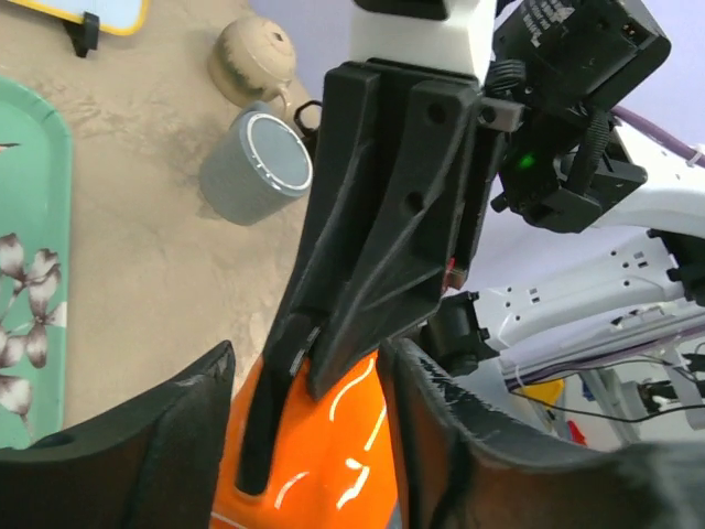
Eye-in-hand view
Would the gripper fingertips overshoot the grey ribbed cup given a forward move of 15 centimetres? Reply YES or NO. NO
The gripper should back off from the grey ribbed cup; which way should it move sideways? right
